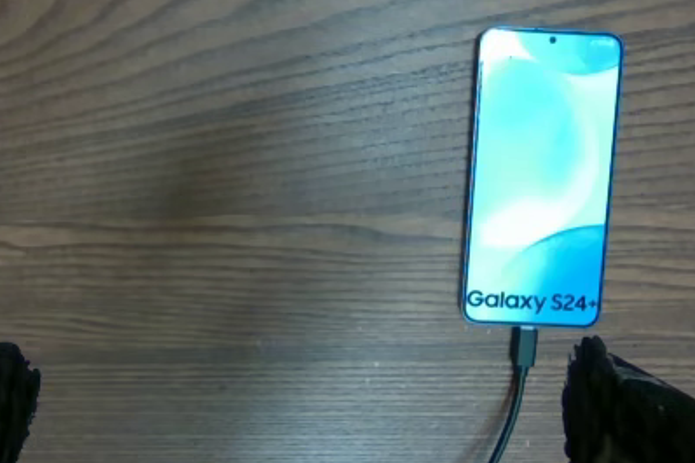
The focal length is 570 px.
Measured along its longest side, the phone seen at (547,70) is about 156 millimetres.
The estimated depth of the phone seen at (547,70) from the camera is 295 millimetres.
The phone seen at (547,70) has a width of 75 millimetres.
